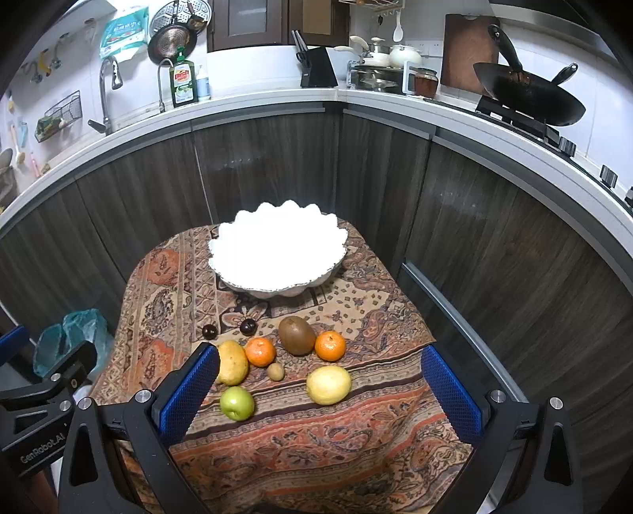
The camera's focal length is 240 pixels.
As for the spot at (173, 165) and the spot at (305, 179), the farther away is the spot at (305, 179).
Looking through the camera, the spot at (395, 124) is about 0.460 m away.
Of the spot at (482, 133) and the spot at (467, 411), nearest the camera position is the spot at (467, 411).
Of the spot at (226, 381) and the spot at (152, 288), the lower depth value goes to the spot at (226, 381).
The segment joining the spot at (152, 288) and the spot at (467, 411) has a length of 0.582 m.
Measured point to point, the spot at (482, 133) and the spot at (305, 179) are 0.595 m apart.
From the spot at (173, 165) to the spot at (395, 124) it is 0.591 m.
